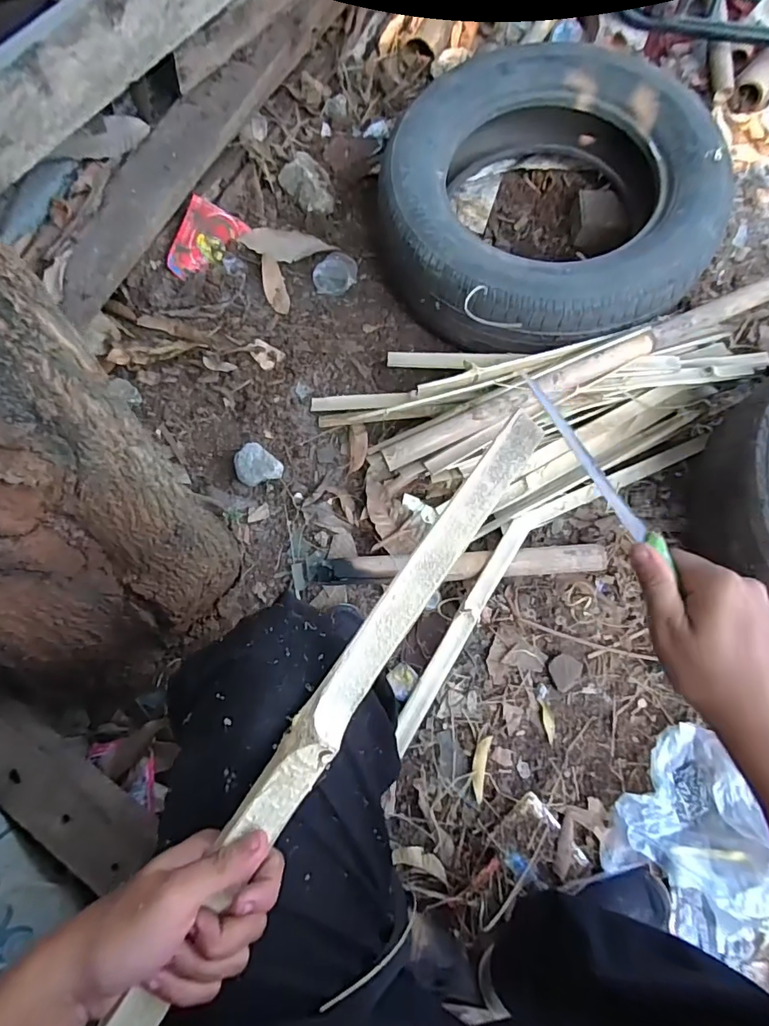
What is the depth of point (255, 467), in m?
0.85
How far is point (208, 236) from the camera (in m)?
0.98
